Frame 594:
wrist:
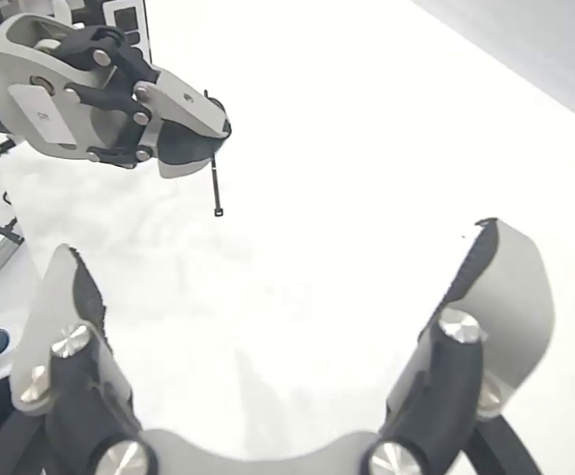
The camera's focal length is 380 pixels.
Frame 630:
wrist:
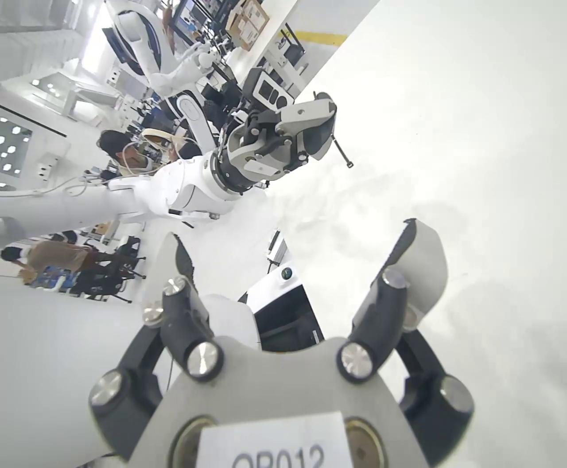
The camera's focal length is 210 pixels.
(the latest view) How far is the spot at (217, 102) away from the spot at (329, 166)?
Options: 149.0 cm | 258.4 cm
258.4 cm

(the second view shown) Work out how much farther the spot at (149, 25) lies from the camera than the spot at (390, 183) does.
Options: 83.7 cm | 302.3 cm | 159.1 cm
83.7 cm

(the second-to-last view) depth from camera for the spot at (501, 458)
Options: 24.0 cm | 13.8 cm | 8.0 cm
8.0 cm

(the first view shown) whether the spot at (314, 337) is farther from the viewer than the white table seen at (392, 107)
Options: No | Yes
No

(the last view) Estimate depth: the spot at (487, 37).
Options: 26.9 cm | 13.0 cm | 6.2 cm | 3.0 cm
26.9 cm

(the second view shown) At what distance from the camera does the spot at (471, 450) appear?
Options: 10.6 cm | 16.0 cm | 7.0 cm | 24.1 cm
16.0 cm

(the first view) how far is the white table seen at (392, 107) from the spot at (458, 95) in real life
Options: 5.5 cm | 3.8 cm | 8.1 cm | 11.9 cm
8.1 cm

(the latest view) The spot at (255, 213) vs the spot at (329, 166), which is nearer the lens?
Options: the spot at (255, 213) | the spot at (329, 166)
the spot at (329, 166)

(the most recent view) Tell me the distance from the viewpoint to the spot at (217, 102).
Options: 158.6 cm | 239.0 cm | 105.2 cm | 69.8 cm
239.0 cm

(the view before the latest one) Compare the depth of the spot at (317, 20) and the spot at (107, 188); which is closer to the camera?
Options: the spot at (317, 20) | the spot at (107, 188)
the spot at (107, 188)

